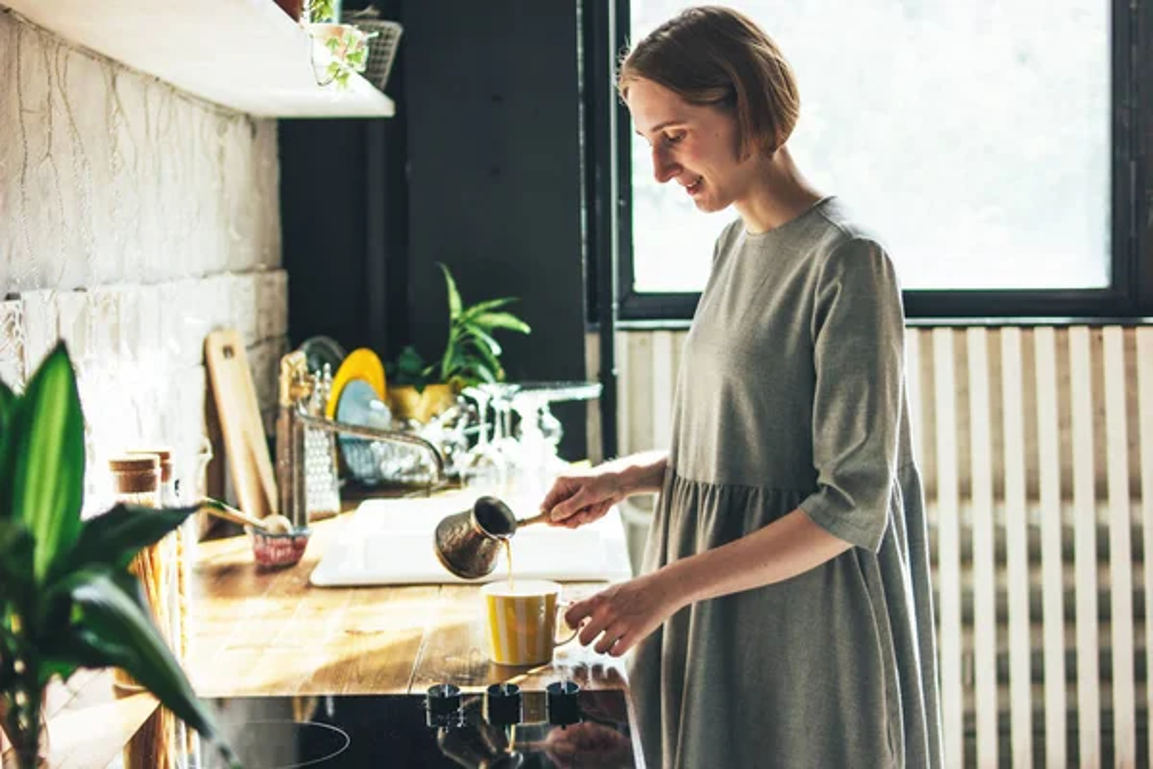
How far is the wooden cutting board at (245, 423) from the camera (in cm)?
224.2
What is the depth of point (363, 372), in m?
2.527
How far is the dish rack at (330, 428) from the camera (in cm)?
211.1
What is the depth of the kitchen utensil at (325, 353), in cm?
268.8
